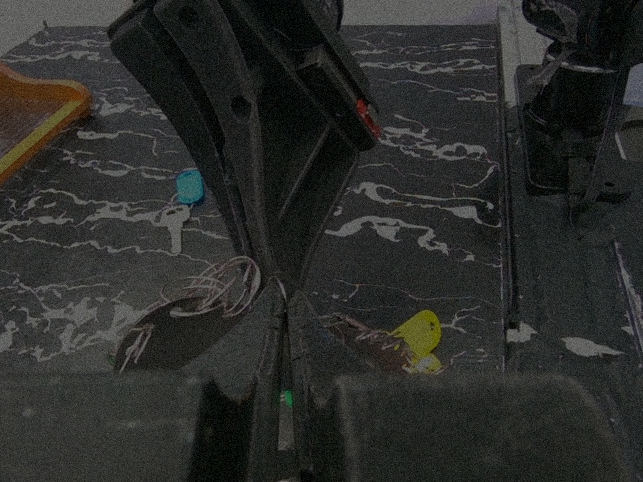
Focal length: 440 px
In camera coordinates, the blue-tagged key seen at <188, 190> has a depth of 14.4 in.
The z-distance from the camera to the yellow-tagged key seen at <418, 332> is 9.7 in.
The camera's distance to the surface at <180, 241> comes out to 13.0 in.
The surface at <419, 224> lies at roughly 12.9 in from the camera.
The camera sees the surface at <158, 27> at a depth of 5.7 in.
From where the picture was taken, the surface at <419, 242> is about 12.4 in away.
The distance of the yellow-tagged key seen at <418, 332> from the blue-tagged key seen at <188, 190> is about 8.9 in.
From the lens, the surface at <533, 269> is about 11.7 in away.
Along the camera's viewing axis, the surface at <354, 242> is 12.6 in out.
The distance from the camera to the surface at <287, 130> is 6.8 in.
